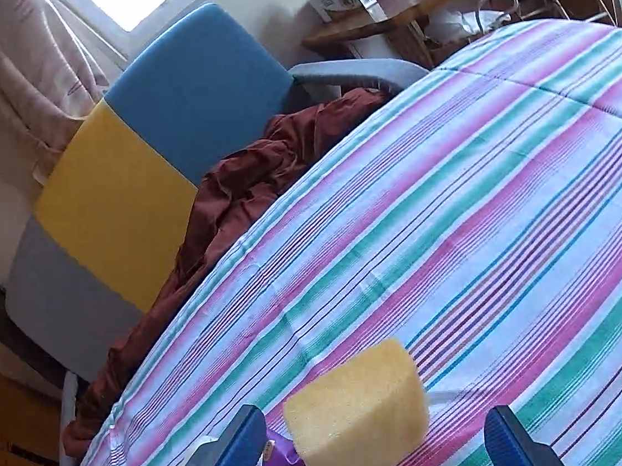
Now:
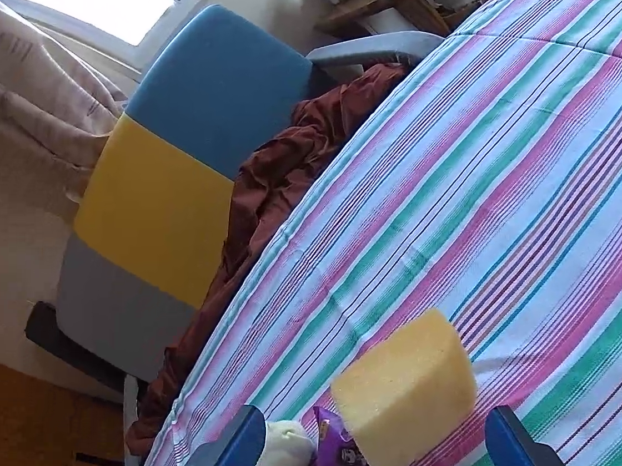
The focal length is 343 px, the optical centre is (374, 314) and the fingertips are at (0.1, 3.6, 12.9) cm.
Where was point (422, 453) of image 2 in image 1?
out of view
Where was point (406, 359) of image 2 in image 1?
[364, 383]
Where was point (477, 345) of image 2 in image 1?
[430, 377]
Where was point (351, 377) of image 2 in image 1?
[305, 398]
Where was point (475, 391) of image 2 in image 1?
[427, 422]
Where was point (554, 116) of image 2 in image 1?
[528, 159]
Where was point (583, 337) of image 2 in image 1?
[538, 375]
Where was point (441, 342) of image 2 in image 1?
[400, 369]
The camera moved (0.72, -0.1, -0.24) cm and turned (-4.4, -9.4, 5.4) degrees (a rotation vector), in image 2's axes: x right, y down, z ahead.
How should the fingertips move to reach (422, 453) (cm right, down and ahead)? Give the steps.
Match in image 1: out of view, so can't triangulate
Estimated depth ~ 16.5 cm
Right of the camera ~ 2.5 cm
Down from the camera ~ 7.1 cm
From the fingertips = (right, down, depth) - fingertips = (2.5, 7.1, 16.5) - (0.1, 3.6, 12.9) = (2.4, 3.5, 3.6) cm
Between the fingers? no
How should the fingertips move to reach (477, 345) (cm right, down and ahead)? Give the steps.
Match in image 1: (430, 377)
Lens distortion: too large to triangulate
Estimated depth ~ 19.2 cm
Right of the camera ~ 6.0 cm
Down from the camera ~ 1.8 cm
From the fingertips = (right, down, depth) - fingertips = (6.0, 1.8, 19.2) - (0.1, 3.6, 12.9) = (5.9, -1.8, 6.3) cm
Between the fingers? no
